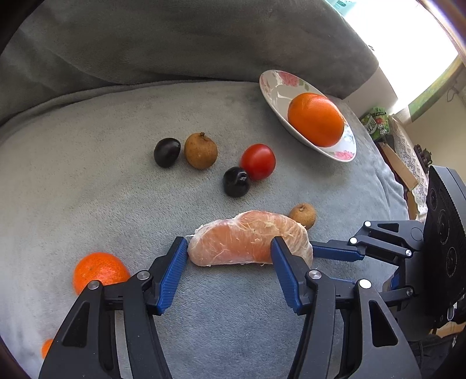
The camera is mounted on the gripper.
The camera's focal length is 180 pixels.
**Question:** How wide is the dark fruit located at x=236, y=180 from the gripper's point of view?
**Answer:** 2.2 cm

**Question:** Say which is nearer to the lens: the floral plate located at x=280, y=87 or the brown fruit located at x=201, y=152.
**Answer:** The brown fruit

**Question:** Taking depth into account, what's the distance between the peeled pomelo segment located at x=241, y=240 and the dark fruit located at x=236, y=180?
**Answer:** 4.6 cm

